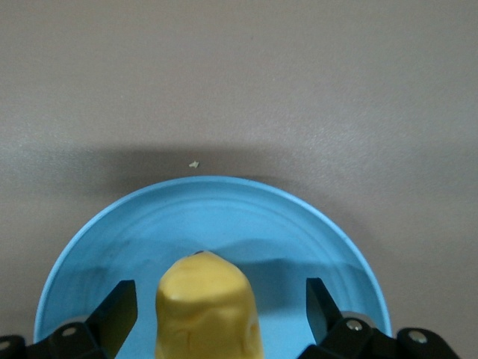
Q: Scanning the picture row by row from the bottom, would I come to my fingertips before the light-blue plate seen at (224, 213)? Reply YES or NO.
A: YES.
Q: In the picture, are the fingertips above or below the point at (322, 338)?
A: In the picture, the fingertips are above the point at (322, 338).
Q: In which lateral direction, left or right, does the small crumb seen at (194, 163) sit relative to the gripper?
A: Left.
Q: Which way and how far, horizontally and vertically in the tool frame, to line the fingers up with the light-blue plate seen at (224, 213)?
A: Shift 1 mm right and 39 mm up.
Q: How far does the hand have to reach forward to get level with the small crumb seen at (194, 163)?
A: Roughly 21 mm.
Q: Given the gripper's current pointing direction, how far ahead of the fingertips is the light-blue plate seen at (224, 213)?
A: Still 11 mm.
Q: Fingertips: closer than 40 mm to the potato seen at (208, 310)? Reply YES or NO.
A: YES.
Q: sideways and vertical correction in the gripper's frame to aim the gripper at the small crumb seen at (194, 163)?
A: Go 17 mm left and 68 mm up.
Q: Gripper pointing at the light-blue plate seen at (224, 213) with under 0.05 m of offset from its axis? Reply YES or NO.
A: YES.
